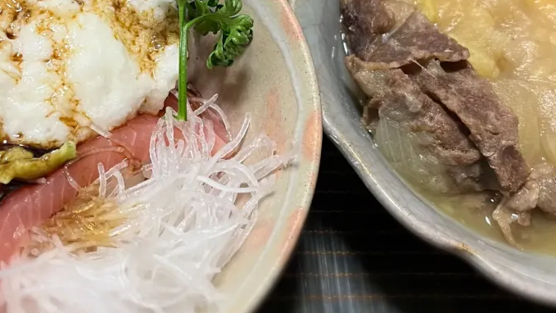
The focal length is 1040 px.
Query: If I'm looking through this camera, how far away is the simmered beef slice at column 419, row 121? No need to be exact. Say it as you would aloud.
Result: twenty-nine centimetres
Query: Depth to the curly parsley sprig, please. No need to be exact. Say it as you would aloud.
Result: twenty-eight centimetres
